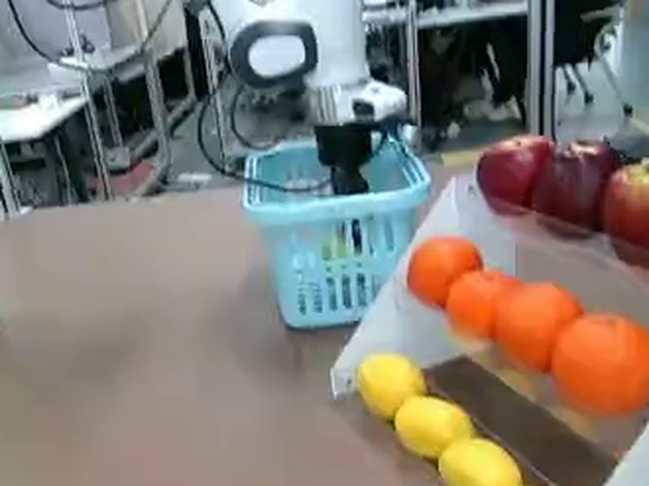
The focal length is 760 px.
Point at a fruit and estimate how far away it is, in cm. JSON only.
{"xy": [602, 364], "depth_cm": 56.3}
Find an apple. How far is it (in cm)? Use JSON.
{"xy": [512, 166], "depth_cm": 71.1}
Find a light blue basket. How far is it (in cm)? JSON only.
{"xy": [337, 246], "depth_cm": 93.0}
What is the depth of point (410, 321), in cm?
80.9
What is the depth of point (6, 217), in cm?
169.8
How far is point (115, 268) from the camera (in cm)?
129.4
